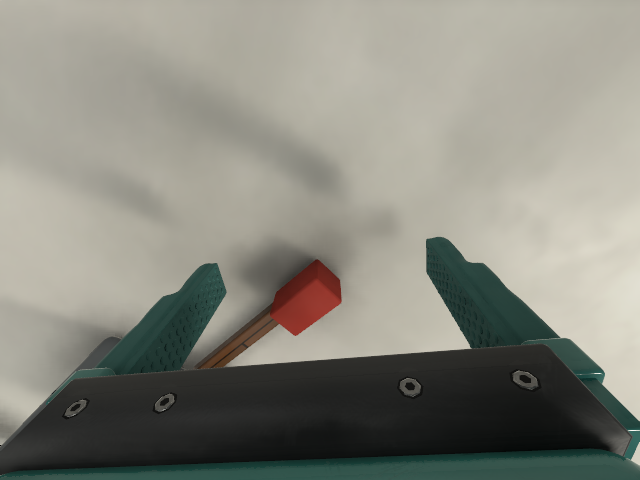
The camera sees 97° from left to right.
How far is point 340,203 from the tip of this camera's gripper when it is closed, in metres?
0.055

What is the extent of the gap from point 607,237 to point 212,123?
0.273 metres

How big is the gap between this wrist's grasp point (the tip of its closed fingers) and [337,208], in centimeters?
5.3

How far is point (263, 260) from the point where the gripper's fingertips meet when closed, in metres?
0.070

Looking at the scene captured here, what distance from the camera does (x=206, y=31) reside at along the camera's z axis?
150mm

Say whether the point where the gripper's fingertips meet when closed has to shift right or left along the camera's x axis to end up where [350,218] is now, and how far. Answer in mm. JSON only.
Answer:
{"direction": "right", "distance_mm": 21}

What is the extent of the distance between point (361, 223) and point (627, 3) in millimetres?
173

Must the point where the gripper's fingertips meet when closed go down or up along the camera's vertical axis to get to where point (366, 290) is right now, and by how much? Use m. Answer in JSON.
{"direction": "down", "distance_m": 0.024}

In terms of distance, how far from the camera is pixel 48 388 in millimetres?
274

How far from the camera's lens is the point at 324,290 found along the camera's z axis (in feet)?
0.593

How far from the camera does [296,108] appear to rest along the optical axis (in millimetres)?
165

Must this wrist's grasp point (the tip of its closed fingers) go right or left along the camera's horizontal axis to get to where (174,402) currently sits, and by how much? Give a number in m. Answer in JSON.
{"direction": "left", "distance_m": 0.031}

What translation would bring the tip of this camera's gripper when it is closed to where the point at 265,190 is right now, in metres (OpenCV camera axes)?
(-0.036, -0.047, 0.034)

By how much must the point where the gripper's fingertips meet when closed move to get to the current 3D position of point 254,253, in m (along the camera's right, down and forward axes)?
(-0.048, -0.005, 0.054)

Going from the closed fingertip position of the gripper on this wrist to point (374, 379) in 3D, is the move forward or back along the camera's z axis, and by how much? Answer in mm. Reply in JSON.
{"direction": "back", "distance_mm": 95}

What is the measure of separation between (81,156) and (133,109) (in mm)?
49

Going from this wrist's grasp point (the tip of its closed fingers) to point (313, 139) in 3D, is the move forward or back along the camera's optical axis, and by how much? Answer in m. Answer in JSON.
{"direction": "forward", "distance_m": 0.020}

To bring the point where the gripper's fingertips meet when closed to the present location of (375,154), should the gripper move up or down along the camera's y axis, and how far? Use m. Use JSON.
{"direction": "up", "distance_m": 0.068}

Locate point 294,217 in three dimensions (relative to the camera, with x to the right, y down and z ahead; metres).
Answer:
(-0.018, -0.015, 0.193)

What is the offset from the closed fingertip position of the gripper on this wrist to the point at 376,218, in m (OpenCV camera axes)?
(0.038, -0.029, 0.040)
